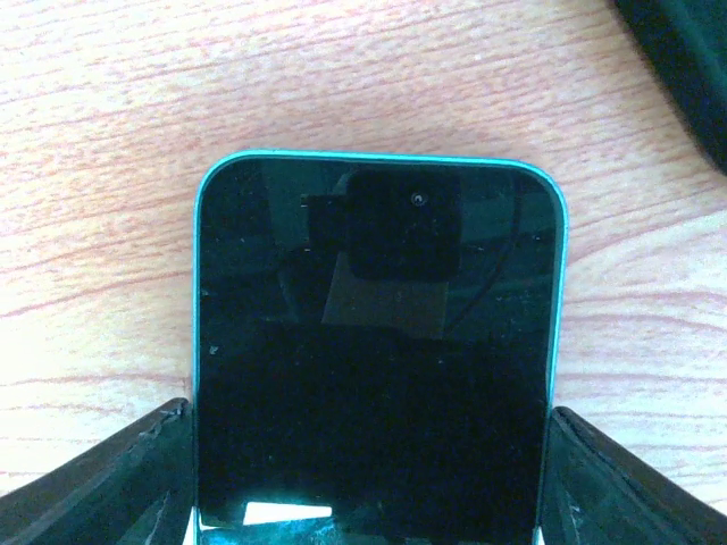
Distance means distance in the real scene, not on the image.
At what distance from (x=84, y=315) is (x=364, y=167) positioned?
0.225 ft

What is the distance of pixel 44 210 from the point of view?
0.094 meters

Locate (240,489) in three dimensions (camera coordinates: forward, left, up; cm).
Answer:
(8.9, 2.5, -4.4)

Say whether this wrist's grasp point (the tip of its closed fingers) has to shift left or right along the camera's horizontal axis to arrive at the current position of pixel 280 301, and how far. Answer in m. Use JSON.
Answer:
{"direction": "left", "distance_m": 0.018}

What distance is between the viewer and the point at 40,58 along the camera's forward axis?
3.61 inches

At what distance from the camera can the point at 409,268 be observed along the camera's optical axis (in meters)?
0.085

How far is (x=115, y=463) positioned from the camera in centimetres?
6.8

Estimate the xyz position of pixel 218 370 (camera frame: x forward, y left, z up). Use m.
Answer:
(0.088, 0.029, -0.020)

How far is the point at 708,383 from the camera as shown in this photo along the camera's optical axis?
0.316 feet

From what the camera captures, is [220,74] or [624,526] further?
[220,74]

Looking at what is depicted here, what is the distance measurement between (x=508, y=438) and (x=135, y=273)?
0.084 m

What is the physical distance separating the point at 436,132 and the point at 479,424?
0.195ft

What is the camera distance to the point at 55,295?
9.6 cm

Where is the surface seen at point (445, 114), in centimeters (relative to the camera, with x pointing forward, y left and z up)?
(9.2, -1.7, 3.2)

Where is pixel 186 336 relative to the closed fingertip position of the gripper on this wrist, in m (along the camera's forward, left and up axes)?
(0.001, 0.040, 0.018)

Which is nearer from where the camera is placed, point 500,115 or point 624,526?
point 624,526

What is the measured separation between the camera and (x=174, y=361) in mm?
97

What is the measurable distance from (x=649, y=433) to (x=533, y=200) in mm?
60

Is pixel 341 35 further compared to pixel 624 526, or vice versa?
pixel 341 35

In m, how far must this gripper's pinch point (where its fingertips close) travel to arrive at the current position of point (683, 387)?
0.069

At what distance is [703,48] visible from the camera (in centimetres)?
7.9

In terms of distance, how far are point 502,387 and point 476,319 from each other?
14mm

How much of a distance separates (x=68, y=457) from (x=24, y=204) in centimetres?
5.7

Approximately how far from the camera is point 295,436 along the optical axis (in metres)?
0.087

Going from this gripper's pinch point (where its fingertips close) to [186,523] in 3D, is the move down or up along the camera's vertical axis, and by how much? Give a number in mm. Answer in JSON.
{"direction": "down", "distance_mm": 19}
